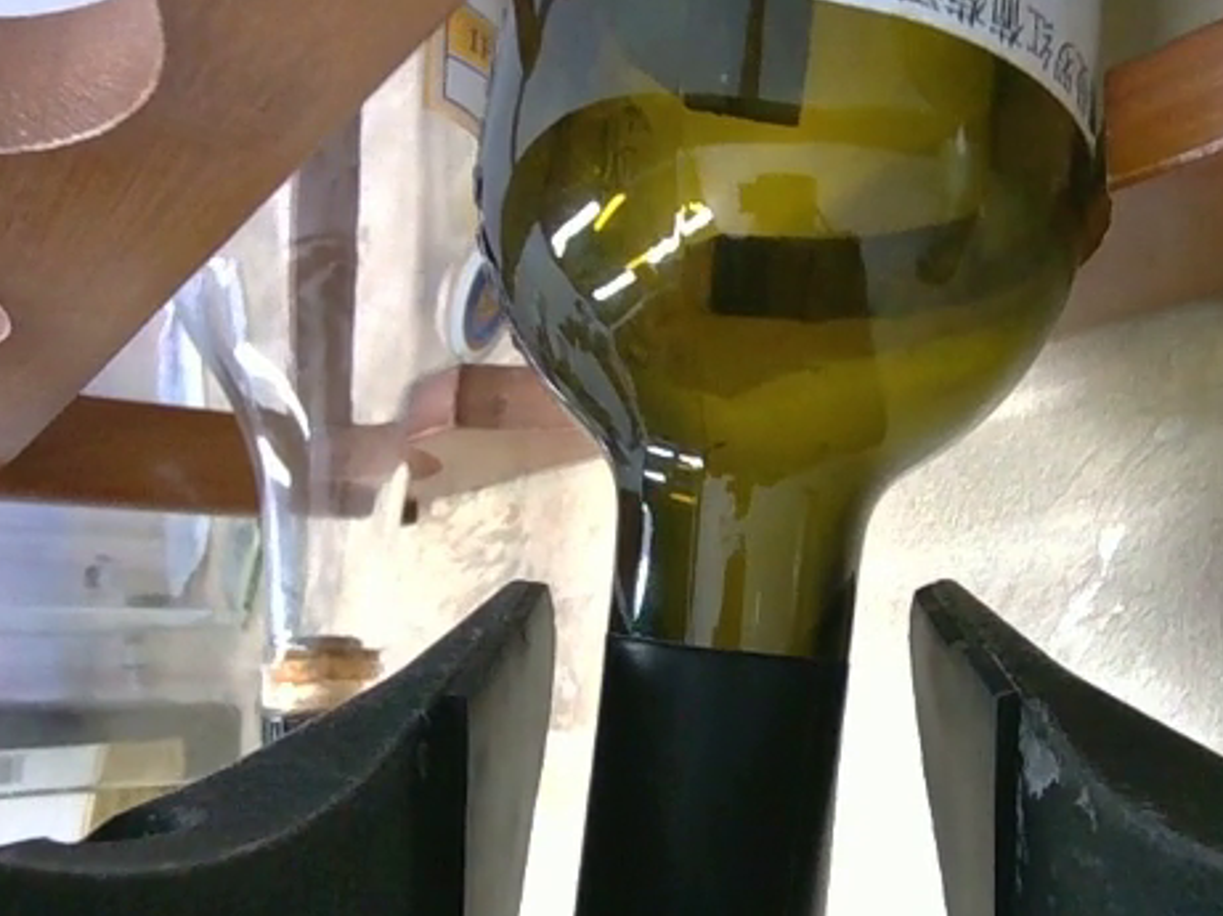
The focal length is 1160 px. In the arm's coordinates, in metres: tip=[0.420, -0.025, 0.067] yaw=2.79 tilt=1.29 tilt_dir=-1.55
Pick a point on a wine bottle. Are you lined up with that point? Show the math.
Wine bottle: pixel (794, 211)
Spot straight below the gripper: (1010, 624)
Gap right in the picture ≈ 0.044 m (as if seen from straight overhead; perspective puts the point's pixel left of the landing spot)
Gap up in the picture ≈ 0.031 m
Picture right, in the arm's axes = (cos(yaw), sin(yaw)) = (cos(2.79), sin(2.79)) = (-0.939, 0.344)
Picture up, in the arm's axes = (-sin(yaw), cos(yaw)) = (-0.344, -0.939)
Move = gap right × picture right + gap up × picture up = 0.044 × (-0.939, 0.344) + 0.031 × (-0.344, -0.939) = (-0.052, -0.014) m
Target = tip + move = (0.420, -0.025) + (-0.052, -0.014) = (0.368, -0.039) m
Length of the move = √((-0.052)² + (-0.014)²) = 0.054 m
Lined up (within 0.02 m)? 0.054 ≥ 0.02, so no
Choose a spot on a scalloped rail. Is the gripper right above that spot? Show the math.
Scalloped rail: pixel (62, 144)
Spot straight below the gripper: (1010, 624)
Gap right in the picture ≈ 0.001 m
Gap up in the picture ≈ 0.038 m
Picture right, in the arm's axes = (cos(yaw), sin(yaw)) = (cos(2.79), sin(2.79)) = (-0.939, 0.344)
Picture up, in the arm's axes = (-sin(yaw), cos(yaw)) = (-0.344, -0.939)
Move = gap right × picture right + gap up × picture up = 0.001 × (-0.939, 0.344) + 0.038 × (-0.344, -0.939) = (-0.014, -0.035) m
Target = tip + move = (0.420, -0.025) + (-0.014, -0.035) = (0.406, -0.060) m
Length of the move = √((-0.014)² + (-0.035)²) = 0.038 m
Lined up (within 0.02 m)? 0.038 ≥ 0.02, so no
